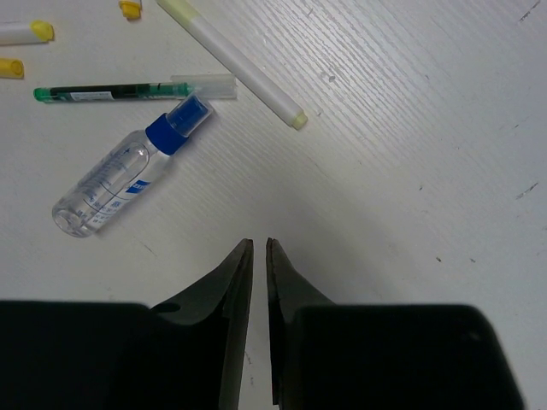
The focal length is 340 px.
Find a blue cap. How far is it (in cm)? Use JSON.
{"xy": [169, 131], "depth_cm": 20.6}
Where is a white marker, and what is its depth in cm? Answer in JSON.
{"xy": [265, 89], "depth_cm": 21.2}
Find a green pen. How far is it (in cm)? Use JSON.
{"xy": [215, 85], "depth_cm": 21.7}
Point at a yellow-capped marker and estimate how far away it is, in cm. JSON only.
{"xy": [15, 66], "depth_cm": 22.8}
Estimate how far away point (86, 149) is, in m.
0.240
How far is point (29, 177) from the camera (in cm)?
25.1
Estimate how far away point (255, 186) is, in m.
0.230
